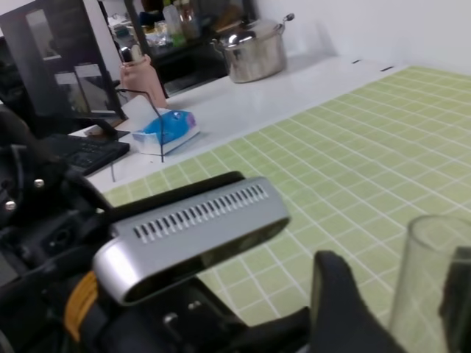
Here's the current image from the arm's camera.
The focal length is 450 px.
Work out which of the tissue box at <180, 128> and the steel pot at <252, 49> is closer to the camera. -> tissue box
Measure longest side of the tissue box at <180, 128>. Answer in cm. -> 16.7
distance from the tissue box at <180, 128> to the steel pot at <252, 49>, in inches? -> 17.9
